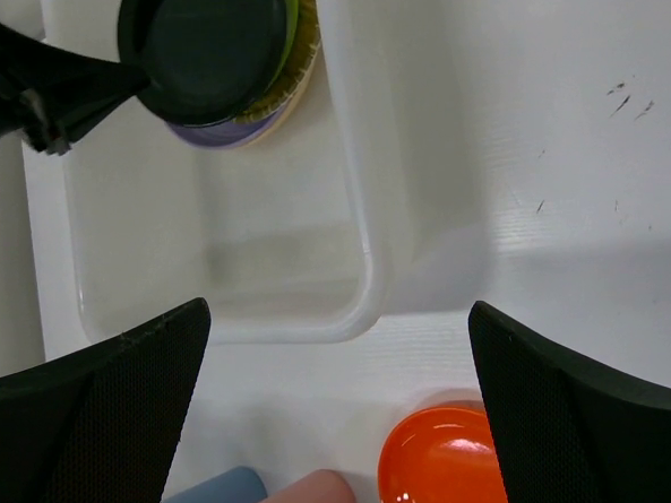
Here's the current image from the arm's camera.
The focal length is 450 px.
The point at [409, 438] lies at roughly 35.7 centimetres from the camera.
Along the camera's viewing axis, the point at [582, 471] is 7.3 centimetres out.
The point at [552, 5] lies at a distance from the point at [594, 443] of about 32.0 centimetres.
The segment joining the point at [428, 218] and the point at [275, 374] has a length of 22.4 centimetres.
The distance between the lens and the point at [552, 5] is 29.4 centimetres.
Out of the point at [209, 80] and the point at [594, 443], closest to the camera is the point at [594, 443].
